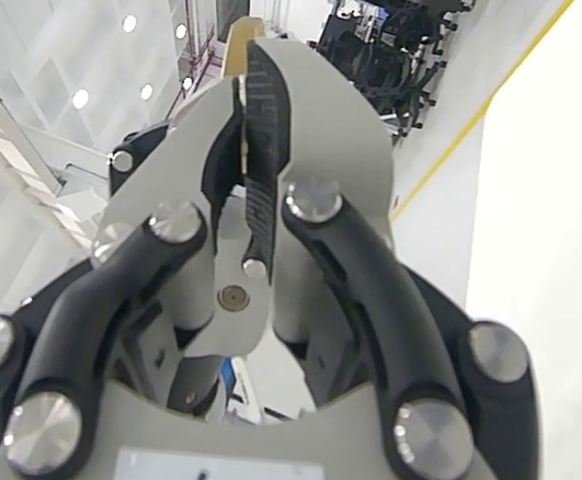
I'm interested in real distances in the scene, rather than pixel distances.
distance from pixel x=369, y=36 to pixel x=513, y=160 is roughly 5.19 meters
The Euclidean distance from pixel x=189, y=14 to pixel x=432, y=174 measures 4.87 meters.
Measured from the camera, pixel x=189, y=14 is 7.13 meters away.
